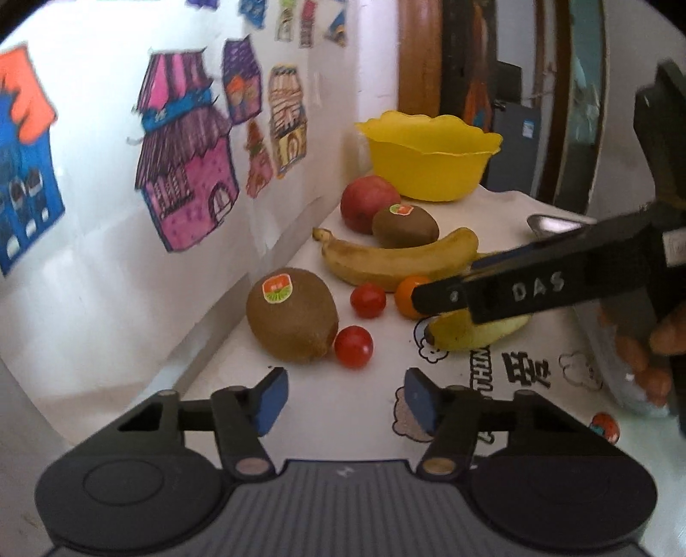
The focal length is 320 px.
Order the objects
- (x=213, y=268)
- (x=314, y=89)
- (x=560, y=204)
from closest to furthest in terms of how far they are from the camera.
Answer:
1. (x=213, y=268)
2. (x=314, y=89)
3. (x=560, y=204)

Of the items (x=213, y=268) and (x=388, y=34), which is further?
(x=388, y=34)

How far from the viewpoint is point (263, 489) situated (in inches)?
2.04

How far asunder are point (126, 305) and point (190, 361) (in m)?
0.07

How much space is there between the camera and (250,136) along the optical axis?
0.20 metres

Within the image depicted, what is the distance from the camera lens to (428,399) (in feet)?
0.33

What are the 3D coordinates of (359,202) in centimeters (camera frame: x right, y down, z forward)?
(1.3, -9.9, 32.2)

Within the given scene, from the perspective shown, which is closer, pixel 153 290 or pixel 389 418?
pixel 153 290

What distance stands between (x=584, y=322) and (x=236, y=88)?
0.30 metres

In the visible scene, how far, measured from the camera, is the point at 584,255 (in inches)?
3.43

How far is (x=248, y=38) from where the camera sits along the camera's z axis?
15.8 centimetres

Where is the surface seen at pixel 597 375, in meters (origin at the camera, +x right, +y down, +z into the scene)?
(0.183, 0.057, 0.174)

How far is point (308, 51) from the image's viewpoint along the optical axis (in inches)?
10.06

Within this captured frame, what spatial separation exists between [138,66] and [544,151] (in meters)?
2.51

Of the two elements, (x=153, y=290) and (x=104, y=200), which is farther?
(x=153, y=290)

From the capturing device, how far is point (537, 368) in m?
0.19

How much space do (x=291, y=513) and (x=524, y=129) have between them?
2020mm

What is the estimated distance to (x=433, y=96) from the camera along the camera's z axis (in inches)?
18.00

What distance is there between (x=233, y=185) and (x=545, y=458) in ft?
0.68

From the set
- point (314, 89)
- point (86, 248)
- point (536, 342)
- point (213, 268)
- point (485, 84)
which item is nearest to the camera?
point (86, 248)

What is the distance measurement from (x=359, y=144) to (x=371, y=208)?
253mm

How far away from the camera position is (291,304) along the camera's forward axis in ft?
0.58

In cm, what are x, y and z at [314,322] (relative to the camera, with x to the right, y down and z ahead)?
(-1.8, 1.4, 17.9)
